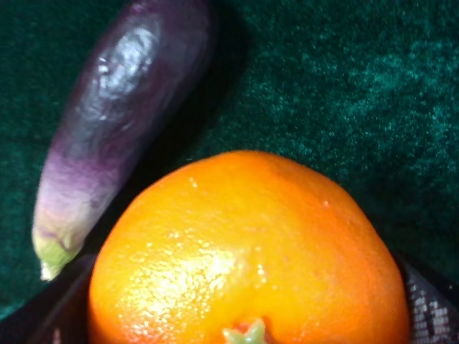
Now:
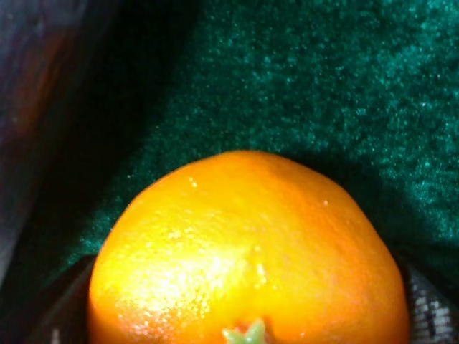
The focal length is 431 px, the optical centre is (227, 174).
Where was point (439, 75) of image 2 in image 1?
[377, 118]
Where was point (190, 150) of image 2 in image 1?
[228, 146]
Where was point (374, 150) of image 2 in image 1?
[337, 157]
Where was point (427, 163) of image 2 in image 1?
[366, 167]
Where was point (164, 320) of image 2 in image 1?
moved
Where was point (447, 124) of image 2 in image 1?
[379, 146]
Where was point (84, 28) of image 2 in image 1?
[191, 76]
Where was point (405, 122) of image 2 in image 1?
[356, 143]
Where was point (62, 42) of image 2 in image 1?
[180, 83]
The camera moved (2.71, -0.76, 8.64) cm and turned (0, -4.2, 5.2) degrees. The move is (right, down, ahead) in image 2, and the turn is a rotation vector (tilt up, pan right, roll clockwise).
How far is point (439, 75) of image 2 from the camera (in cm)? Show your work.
In image 1: (377, 118)
Lens distortion: small
Without the rotation = (377, 118) rotated by (0, 4.2, -5.2) degrees = (407, 101)
Shift in x = 407 − 439 = -32 px
Pixels from centre = 407 − 227 = 180 px
Depth = (focal length × move right − pixels from centre × move ahead) / shift = (431 × 2.71 − 180 × 8.64) / (-32) = (1168.01 − 1555.2) / (-32) = -387.19 / (-32) = 12.1 cm
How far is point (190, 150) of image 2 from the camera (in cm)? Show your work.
In image 1: (228, 146)
Lens distortion: small
Without the rotation = (228, 146) rotated by (0, 4.2, -5.2) degrees = (257, 145)
Shift in x = 257 − 190 = 67 px
Pixels from centre = 257 − 227 = 30 px
Depth = (focal length × move right − pixels from centre × move ahead) / shift = (431 × 2.71 − 30 × 8.64) / 67 = (1168.01 − 259.2) / 67 = 908.81 / 67 = 13.6 cm
